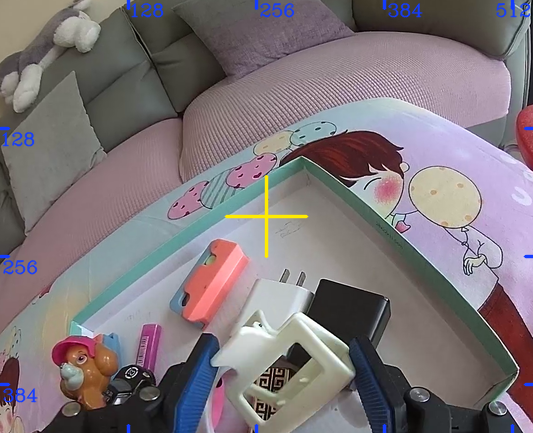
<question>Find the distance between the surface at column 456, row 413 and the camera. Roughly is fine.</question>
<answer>The surface at column 456, row 413 is at a depth of 6 cm.</answer>
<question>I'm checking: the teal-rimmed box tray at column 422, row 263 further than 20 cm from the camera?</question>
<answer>no</answer>
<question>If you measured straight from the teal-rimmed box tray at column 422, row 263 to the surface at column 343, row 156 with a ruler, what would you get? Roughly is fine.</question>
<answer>Between the teal-rimmed box tray at column 422, row 263 and the surface at column 343, row 156, the distance is 16 cm.</answer>
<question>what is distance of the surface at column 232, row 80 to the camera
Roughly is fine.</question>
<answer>Along the camera's viewing axis, the surface at column 232, row 80 is 70 cm out.</answer>
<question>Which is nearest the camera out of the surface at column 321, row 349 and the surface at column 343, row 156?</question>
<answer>Depth-wise, of the surface at column 321, row 349 and the surface at column 343, row 156, the nearer is the surface at column 321, row 349.</answer>
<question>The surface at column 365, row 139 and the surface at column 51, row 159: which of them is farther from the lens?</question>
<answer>Of the two, the surface at column 365, row 139 and the surface at column 51, row 159, the farther is the surface at column 51, row 159.</answer>
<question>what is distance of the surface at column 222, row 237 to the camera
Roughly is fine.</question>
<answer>The surface at column 222, row 237 sits 26 cm from the camera.</answer>
